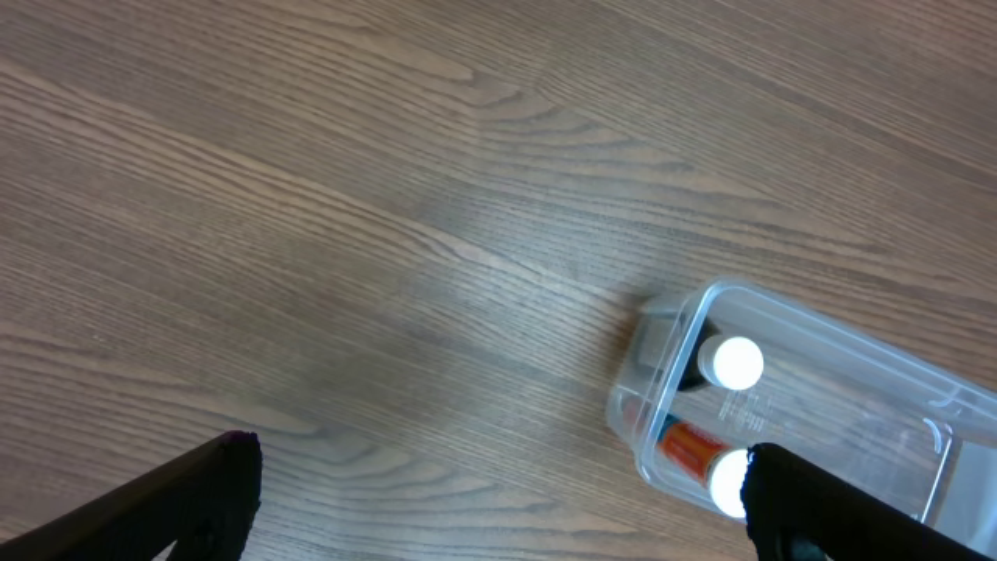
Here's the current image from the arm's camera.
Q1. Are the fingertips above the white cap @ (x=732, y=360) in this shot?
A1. No.

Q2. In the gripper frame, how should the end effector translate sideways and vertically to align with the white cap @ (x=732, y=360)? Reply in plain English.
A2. The sideways and vertical offset from the gripper's axis to the white cap @ (x=732, y=360) is 13 centimetres to the right and 9 centimetres down.

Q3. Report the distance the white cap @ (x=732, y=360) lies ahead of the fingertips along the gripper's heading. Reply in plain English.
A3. For the fingertips to be even with the white cap @ (x=732, y=360), the arm must advance 16 centimetres.

